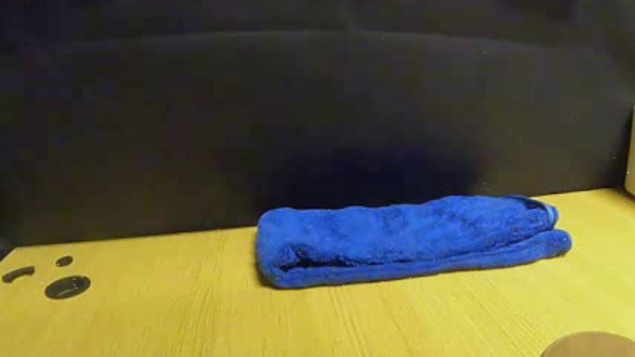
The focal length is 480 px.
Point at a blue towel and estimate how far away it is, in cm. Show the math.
Location: (341, 246)
Edge pixels: (255, 251), (554, 229)
Size in the image = √((554 - 255)² + (251 - 229)²) = 300 px
Actual size ≈ 34.1 cm
Depth = focal length · actual size / size in the image = 480 · 34.1 / 300 = 54.6 cm
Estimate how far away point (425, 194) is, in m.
0.641
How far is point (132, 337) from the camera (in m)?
0.393
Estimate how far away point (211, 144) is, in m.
0.538
